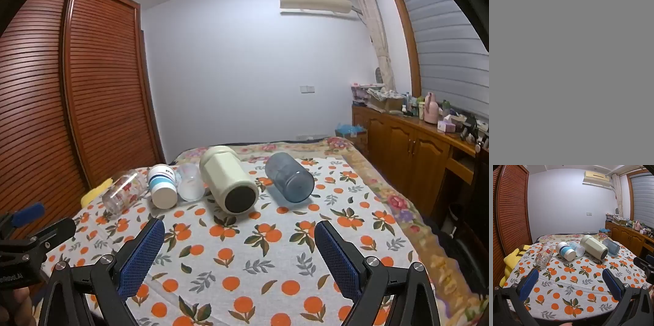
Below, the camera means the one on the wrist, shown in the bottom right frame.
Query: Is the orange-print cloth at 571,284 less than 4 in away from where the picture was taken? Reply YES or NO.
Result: NO
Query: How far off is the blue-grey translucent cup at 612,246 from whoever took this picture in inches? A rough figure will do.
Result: 15 in
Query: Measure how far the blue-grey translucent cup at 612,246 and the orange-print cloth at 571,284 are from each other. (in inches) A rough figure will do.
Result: 11 in
